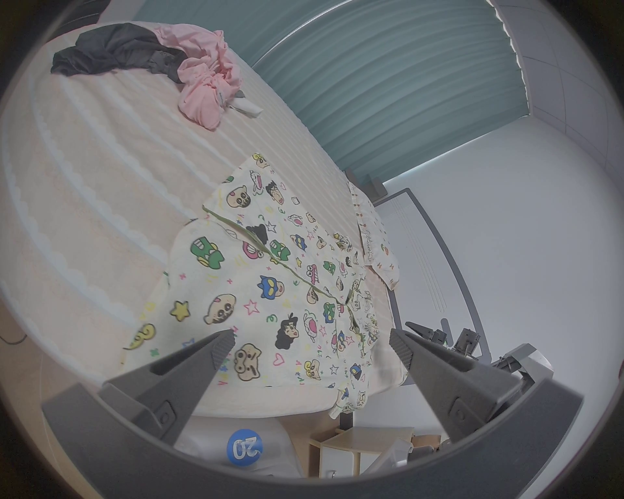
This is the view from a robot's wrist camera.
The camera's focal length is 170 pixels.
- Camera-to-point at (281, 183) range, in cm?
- 41.7 cm
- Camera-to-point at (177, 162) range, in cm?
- 20.7 cm
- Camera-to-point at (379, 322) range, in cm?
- 65.8 cm
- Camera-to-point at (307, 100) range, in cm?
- 111.6 cm
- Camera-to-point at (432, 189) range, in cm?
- 125.3 cm
